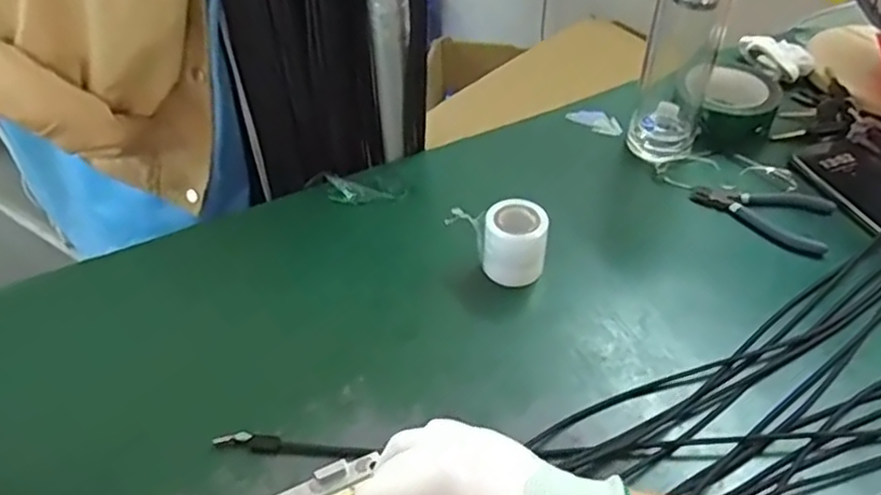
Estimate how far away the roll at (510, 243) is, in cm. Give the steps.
Edge pixels: (514, 198), (514, 288)
Physical size across the view ≈ 7.3 cm
Apparent size = 288 - 198 = 90 px
Focal length ≈ 700 px
Distance from the camera = focal length * physical size / apparent size = 700 * 7.3 / 90 = 56.8 cm
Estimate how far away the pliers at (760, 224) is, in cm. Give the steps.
Edge pixels: (689, 195), (828, 251)
Physical size across the view ≈ 13.9 cm
Apparent size = sqrt((828 - 689)^2 + (251 - 195)^2) = 150 px
Distance from the camera = focal length * physical size / apparent size = 700 * 13.9 / 150 = 64.9 cm
